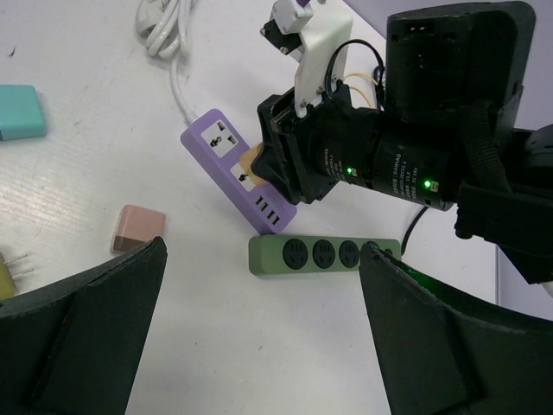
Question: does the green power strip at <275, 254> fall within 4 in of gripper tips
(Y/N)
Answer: N.

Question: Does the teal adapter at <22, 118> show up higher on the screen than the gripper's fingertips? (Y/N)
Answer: Y.

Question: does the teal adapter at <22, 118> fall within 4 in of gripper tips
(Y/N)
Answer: N.

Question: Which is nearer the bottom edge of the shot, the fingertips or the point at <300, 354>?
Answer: The point at <300, 354>.

